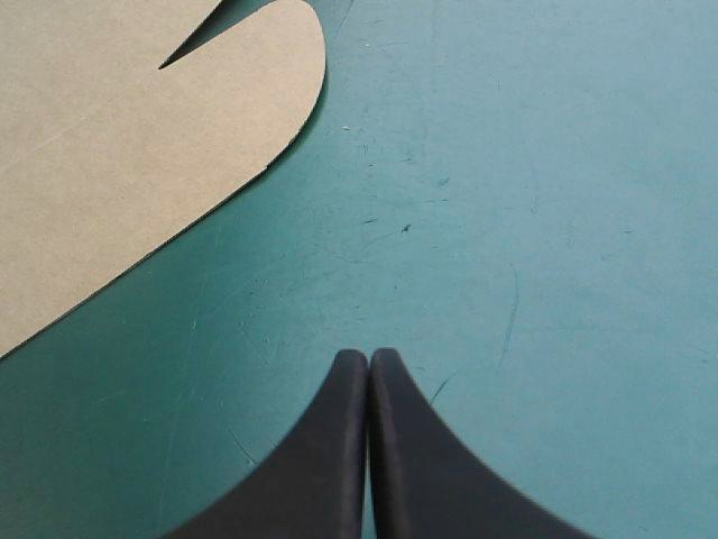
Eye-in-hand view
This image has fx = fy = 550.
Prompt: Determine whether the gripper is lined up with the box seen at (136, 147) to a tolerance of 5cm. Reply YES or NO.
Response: NO

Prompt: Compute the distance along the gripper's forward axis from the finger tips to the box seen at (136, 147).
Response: Around 19.5cm to go.

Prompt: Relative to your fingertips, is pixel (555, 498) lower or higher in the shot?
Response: Pixel (555, 498) is lower in the shot.

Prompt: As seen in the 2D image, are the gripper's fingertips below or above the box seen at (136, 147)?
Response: The gripper's fingertips appear below the box seen at (136, 147) in the 2D image.

